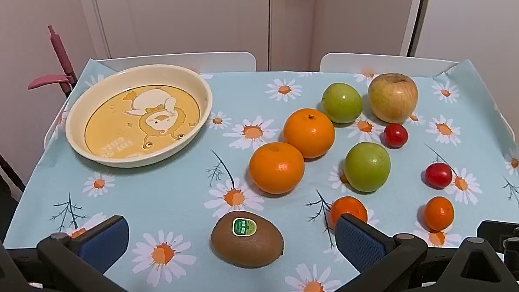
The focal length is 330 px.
Operator: Imagine someone sliding the orange at (276, 165) over to the cream oval dish at (141, 115). Right or left, in the image?
Robot: Left.
Operator: In this wrist-camera shot, is the kiwi to the right or the left of the cream oval dish at (141, 115)?
Robot: Right.
Operator: Would getting the kiwi to the cream oval dish at (141, 115) involve moving it closer to the camera or farther from the camera?
Robot: Farther.
Operator: In the wrist camera image, which vertical direction is the orange at (276, 165) from the cream oval dish at (141, 115)? Reply with down or up.
Robot: Down.
Operator: The orange at (276, 165) narrower than 80mm? (yes/no)
Robot: Yes.
Operator: To bring the orange at (276, 165) over to the kiwi, does the robot need to move it down or up in the image?
Robot: Down.
Operator: Is the kiwi narrow enough to fit between fingers that open to 40mm? (yes/no)
Robot: No.
